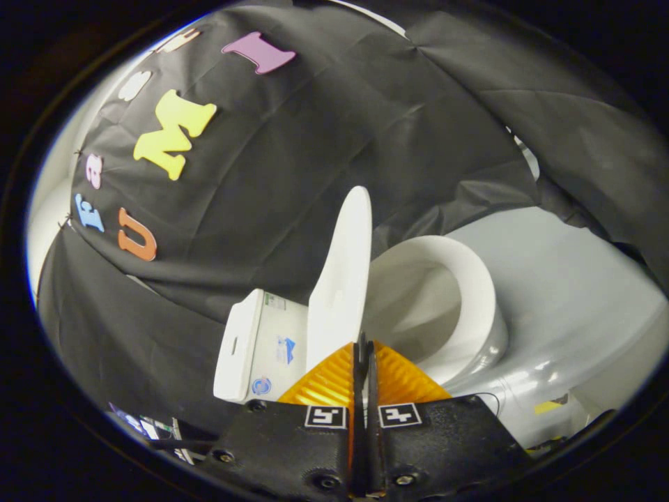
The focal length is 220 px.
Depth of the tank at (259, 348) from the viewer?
47.2 cm
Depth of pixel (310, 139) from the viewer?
77.1 cm
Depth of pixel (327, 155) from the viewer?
82.6 cm
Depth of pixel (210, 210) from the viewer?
94.1 cm
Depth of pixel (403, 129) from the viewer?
71.5 cm
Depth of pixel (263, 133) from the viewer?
73.2 cm
